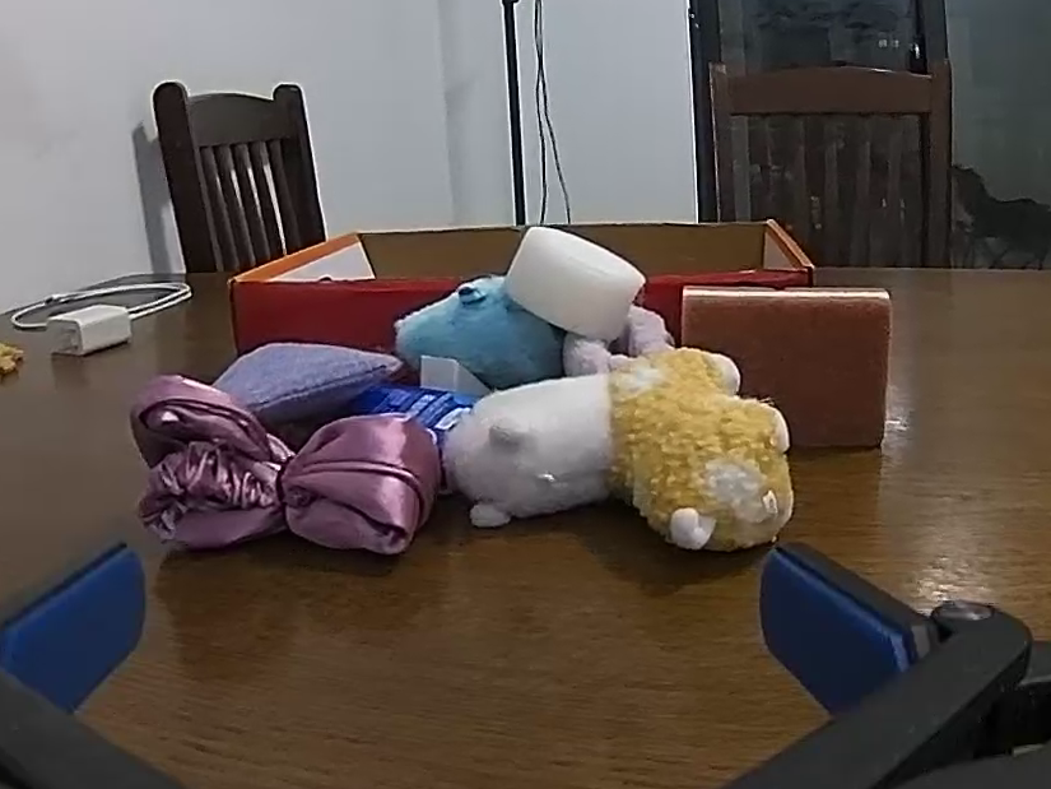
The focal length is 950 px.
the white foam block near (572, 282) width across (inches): 2
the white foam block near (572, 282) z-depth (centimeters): 43
